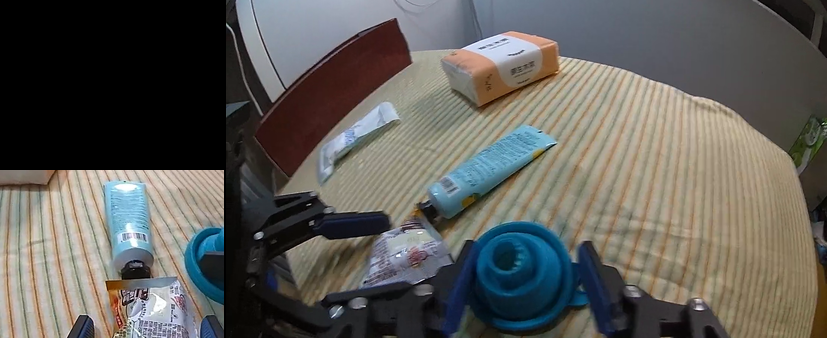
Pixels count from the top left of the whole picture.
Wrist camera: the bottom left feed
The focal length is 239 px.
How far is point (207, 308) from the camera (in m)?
0.145
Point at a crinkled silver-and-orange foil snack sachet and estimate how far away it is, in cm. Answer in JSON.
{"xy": [152, 334], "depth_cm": 10.9}
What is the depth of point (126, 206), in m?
0.177
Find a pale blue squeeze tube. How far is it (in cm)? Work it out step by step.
Pixel: (131, 222)
Endpoints: (107, 229), (150, 224)
Size in pixels = √((150 − 107)² + (229 − 224)²) = 43 px
Actual size ≈ 2.9 cm
Distance = focal length × actual size / size in pixels = 239 × 2.9 / 43 = 16.1 cm
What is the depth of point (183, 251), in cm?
17.0
